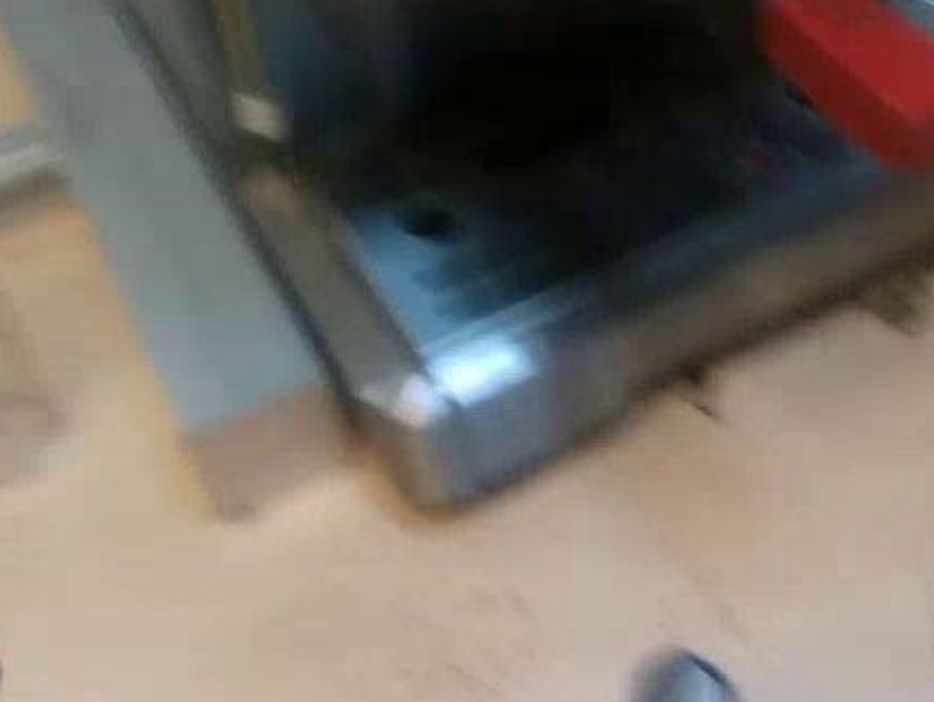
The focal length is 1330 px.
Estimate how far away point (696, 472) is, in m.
0.44
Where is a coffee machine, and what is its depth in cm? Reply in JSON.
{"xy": [601, 49], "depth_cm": 50.6}
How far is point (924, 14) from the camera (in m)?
0.50
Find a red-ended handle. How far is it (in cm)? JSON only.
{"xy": [897, 93], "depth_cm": 27.1}
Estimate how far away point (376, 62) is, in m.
0.48
